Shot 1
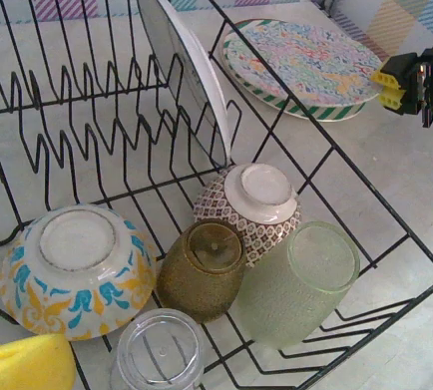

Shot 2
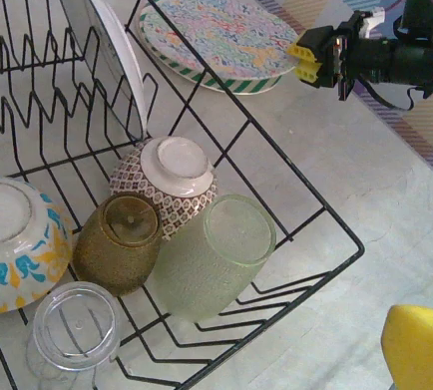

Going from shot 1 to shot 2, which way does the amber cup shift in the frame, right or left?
Left

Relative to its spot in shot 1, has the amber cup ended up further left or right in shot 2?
Left

